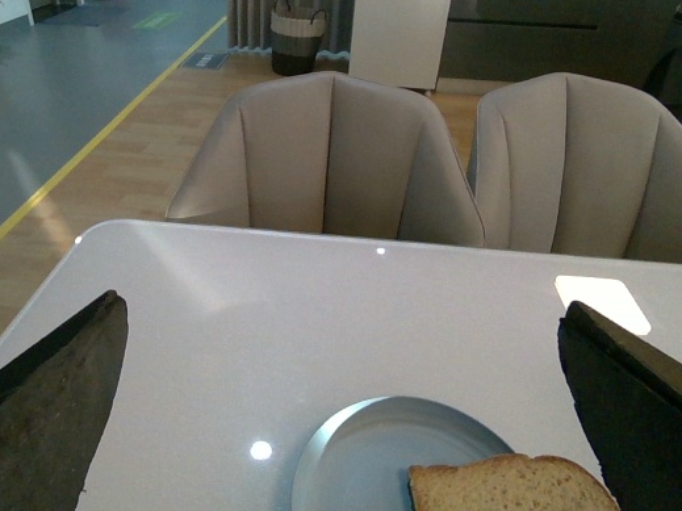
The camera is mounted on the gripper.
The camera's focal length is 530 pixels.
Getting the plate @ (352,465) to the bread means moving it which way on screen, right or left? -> Right
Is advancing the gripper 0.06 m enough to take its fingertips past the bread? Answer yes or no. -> No
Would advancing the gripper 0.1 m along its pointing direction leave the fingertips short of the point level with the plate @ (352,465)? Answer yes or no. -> Yes
